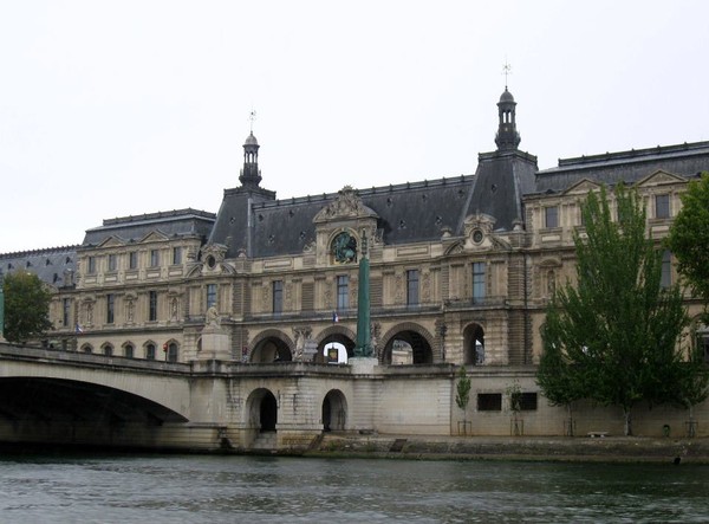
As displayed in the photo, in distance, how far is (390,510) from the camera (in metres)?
53.2

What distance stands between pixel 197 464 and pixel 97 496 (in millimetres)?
21109

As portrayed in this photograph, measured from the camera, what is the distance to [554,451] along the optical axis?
79.5 meters

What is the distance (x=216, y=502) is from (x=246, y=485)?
7.85 meters

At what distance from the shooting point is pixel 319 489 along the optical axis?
61.9 m

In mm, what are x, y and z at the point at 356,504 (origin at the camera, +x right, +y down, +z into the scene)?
(68, 9254, 55406)

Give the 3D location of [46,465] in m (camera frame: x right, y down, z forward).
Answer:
(-16.54, 10.92, 77.94)

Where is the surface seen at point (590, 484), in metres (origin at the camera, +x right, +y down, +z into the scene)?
(10.25, 9.65, 63.03)

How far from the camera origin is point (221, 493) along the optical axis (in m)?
60.0

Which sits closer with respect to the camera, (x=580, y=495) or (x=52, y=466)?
(x=580, y=495)

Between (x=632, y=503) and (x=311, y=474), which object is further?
(x=311, y=474)

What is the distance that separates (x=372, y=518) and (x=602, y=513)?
27.0ft

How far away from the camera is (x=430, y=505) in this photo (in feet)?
179

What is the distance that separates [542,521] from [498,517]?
1815 mm

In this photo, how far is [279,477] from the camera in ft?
227

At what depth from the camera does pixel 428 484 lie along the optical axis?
63844 mm

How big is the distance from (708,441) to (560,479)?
49.5 ft

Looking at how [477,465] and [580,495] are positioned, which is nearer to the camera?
[580,495]

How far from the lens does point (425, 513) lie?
170 feet

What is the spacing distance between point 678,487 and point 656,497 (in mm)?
4036

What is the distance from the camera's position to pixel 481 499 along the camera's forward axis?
185 feet
